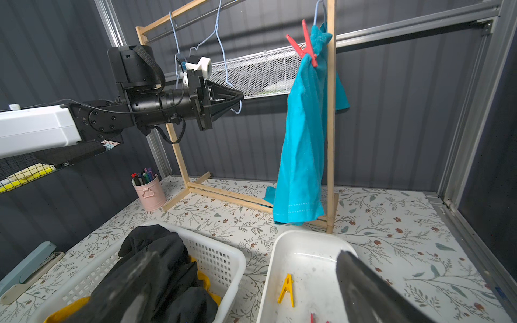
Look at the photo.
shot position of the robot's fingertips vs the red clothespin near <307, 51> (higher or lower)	lower
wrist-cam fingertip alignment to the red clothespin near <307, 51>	right by 7.4 cm, up by 10.0 cm
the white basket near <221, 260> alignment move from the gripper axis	left by 6.7 cm, down by 28.1 cm
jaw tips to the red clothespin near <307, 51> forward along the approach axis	21.4 cm
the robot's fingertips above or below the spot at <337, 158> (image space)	below
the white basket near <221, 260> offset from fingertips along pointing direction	20.3 cm
